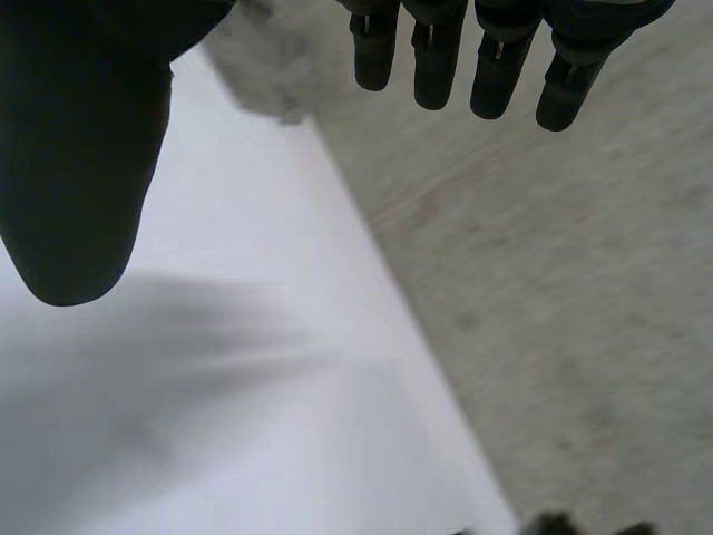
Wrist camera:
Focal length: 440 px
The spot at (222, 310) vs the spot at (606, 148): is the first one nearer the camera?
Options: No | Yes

Yes

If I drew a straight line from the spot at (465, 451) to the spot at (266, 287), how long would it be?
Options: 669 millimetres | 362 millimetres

362 millimetres

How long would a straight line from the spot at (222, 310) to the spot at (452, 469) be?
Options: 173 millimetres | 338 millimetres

338 millimetres

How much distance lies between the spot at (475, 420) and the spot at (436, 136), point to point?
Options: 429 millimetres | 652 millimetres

429 millimetres

